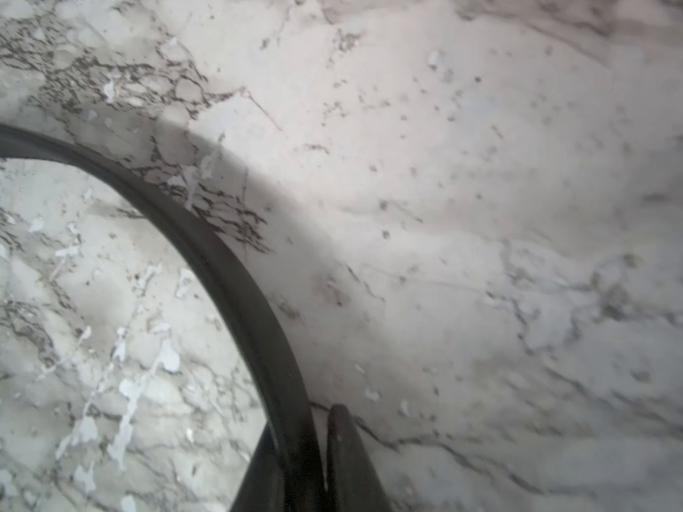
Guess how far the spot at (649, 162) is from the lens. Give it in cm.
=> Approximately 10.7 centimetres
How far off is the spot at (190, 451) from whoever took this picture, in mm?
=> Approximately 107 millimetres
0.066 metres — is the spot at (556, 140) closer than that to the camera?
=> No
